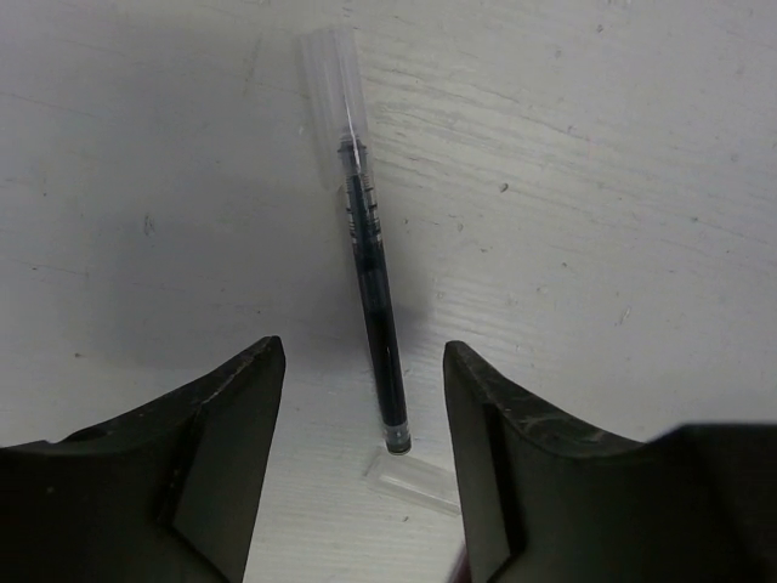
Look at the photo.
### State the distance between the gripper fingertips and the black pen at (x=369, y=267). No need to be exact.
1 inch

